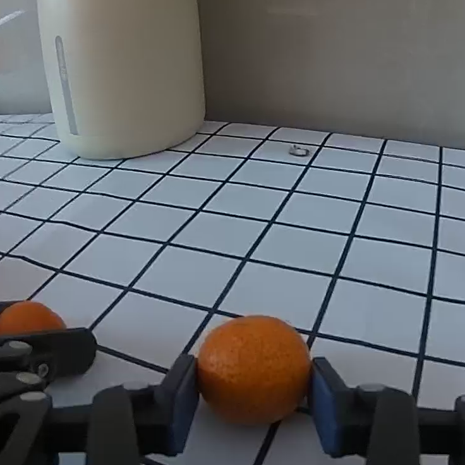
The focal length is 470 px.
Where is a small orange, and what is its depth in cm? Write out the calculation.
Pixel: (253, 361)
Endpoints: (253, 316), (253, 424)
Apparent size = 424 - 316 = 108 px
True size ≈ 3.3 cm
Depth = focal length × true size / apparent size = 470 × 3.3 / 108 = 14.4 cm
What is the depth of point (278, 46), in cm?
38.3
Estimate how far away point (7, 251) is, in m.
0.263
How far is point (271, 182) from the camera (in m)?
0.319
